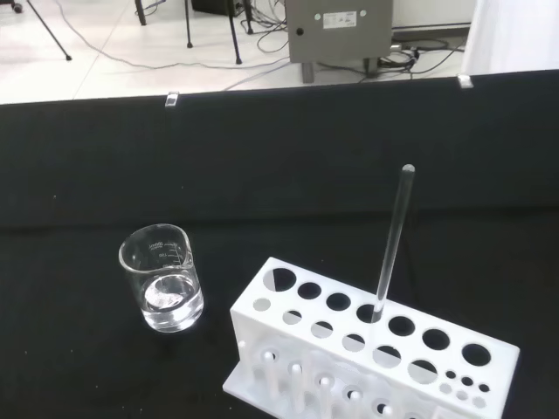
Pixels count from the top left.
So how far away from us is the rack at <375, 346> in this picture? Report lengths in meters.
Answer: 0.430 m
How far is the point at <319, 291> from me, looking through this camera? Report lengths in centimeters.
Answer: 49.7 cm
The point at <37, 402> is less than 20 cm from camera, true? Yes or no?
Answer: no
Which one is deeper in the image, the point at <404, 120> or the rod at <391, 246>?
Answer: the point at <404, 120>
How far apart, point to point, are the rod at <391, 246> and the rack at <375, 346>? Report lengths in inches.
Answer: 3.6 in
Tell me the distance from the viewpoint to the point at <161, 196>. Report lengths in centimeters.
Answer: 73.7 cm
